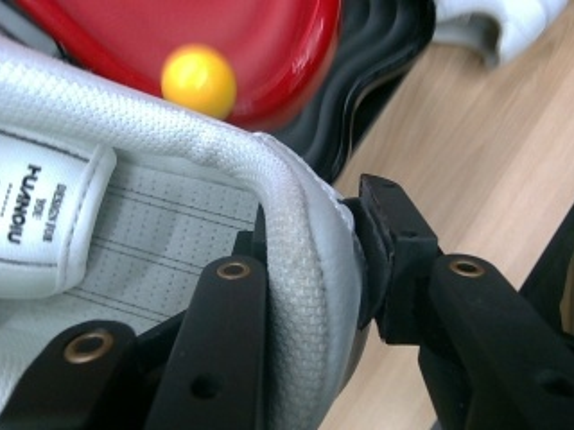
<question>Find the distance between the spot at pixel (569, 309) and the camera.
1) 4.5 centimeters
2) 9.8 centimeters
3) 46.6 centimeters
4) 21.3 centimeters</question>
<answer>3)</answer>
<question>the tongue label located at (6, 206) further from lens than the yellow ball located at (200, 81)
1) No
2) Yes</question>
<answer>1)</answer>
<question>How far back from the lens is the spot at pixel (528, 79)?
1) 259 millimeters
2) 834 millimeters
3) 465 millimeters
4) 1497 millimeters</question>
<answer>3)</answer>
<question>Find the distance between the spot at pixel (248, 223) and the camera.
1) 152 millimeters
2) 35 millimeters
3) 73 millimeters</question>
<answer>1)</answer>
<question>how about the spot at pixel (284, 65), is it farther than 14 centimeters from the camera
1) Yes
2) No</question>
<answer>1)</answer>
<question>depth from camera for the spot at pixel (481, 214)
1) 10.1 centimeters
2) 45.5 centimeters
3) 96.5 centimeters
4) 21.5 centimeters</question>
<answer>2)</answer>
